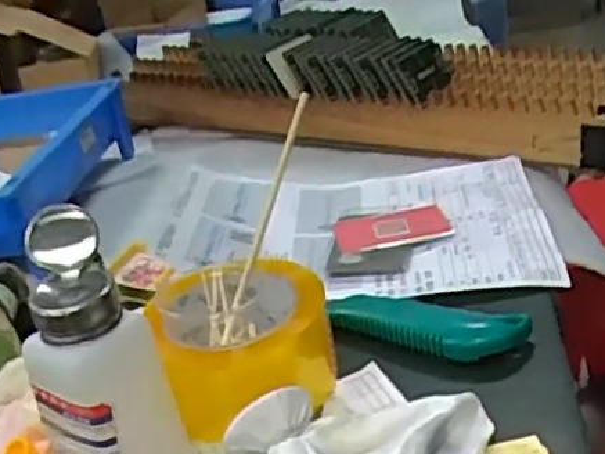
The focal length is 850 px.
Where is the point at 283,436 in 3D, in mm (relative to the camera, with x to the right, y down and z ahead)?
(-10, 107, 431)

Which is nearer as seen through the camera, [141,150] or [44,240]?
[44,240]

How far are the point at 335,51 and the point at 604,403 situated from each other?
96.7cm

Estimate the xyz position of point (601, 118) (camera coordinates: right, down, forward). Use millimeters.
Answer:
(245, -89, 692)

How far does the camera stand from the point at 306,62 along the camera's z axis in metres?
0.758

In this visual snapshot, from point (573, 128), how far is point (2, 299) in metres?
0.462

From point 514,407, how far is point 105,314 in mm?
222

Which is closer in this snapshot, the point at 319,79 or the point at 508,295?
the point at 508,295

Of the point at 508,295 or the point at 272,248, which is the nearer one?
the point at 508,295

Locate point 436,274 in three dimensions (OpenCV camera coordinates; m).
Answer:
(0.093, 0.033, 0.584)

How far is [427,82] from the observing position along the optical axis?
77.3cm

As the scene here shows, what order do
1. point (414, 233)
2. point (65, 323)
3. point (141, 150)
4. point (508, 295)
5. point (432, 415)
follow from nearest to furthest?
point (65, 323) < point (432, 415) < point (508, 295) < point (414, 233) < point (141, 150)

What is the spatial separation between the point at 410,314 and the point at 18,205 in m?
0.316

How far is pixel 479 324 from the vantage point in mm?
503

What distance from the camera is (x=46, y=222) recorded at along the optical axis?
39.8 centimetres

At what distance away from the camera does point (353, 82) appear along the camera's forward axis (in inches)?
30.24

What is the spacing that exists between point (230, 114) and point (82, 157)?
0.562 feet

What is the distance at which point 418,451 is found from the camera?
0.411m

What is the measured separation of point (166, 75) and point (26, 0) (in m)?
0.401

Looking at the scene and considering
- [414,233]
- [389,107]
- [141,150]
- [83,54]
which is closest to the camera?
[414,233]

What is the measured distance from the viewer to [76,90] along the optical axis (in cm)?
80.9

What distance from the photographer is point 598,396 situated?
4.816ft

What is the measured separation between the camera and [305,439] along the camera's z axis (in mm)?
423
